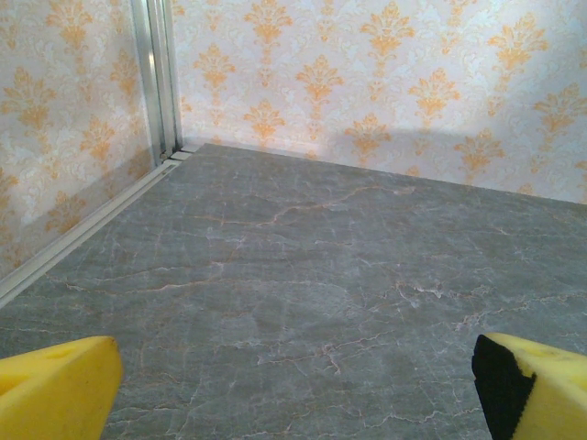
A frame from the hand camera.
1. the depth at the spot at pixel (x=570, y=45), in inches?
The camera is 14.9 inches from the spot at pixel (x=570, y=45).
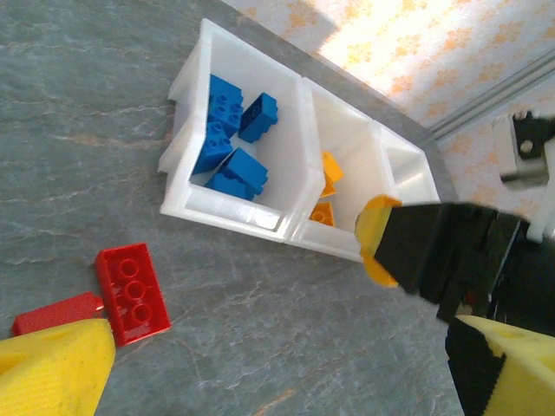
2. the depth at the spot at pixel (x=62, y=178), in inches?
The camera is 9.9 inches from the spot at pixel (x=62, y=178).
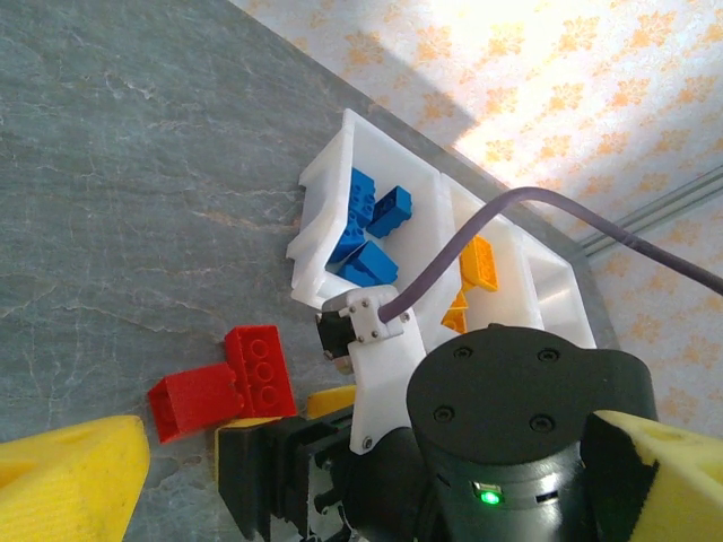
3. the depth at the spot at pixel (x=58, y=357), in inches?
The camera is 9.5 inches from the spot at pixel (x=58, y=357).
